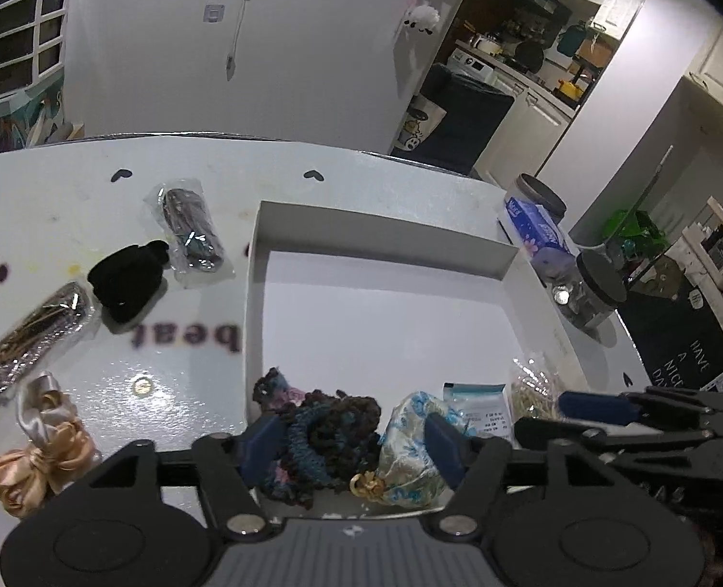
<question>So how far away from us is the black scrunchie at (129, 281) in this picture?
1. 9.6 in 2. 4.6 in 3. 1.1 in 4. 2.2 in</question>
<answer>1. 9.6 in</answer>
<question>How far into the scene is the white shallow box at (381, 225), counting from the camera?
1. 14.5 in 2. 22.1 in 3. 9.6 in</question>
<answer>1. 14.5 in</answer>
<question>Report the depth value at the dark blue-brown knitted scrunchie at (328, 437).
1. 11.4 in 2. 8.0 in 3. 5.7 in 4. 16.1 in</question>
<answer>2. 8.0 in</answer>
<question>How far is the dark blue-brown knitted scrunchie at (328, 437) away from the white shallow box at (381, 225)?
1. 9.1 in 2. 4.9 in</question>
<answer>1. 9.1 in</answer>
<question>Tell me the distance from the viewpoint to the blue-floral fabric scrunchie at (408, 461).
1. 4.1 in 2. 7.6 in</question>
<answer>2. 7.6 in</answer>
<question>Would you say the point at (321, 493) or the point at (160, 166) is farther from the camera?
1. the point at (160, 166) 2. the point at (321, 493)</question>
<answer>1. the point at (160, 166)</answer>
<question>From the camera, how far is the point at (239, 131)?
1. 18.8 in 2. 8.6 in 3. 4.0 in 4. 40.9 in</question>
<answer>4. 40.9 in</answer>
